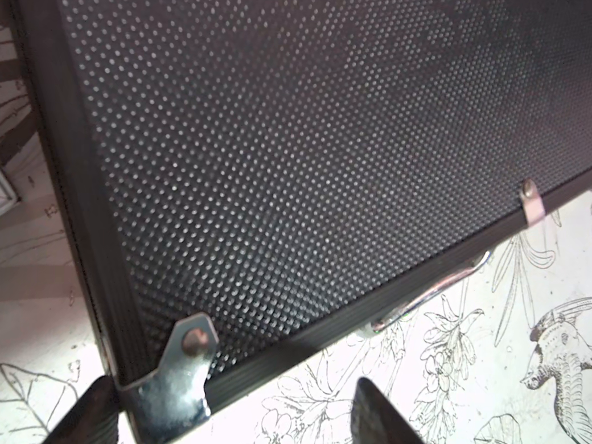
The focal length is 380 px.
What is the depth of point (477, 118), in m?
0.129
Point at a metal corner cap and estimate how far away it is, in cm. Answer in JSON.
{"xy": [177, 397], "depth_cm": 8.0}
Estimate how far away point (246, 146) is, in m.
0.091
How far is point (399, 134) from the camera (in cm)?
11.3
